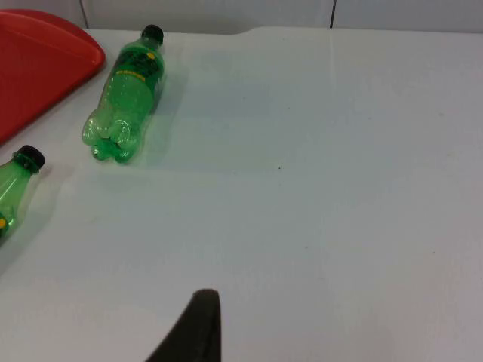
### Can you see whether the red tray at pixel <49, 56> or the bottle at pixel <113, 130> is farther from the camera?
the red tray

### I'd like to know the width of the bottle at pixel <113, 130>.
approx. 2.4 inches

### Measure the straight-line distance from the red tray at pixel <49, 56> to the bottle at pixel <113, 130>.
approx. 9.8 inches

